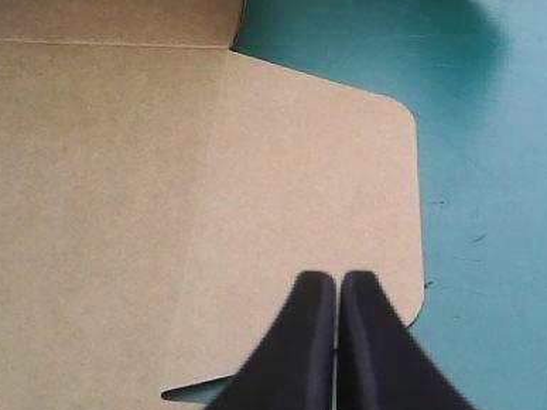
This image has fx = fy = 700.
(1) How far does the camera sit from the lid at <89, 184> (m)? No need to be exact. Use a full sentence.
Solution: The camera is separated from the lid at <89, 184> by 0.32 m.
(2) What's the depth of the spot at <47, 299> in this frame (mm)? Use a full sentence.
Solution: The z-distance from the camera to the spot at <47, 299> is 289 mm.
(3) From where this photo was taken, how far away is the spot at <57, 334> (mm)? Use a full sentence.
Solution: In this image, the depth of the spot at <57, 334> is roughly 281 mm.
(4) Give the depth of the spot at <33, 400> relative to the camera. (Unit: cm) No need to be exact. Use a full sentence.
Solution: The depth of the spot at <33, 400> is 27 cm.
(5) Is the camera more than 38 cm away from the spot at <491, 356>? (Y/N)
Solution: N.
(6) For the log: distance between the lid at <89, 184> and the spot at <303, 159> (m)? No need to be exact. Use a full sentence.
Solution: The estimated distance from the spot at <303, 159> to the lid at <89, 184> is 0.10 m.
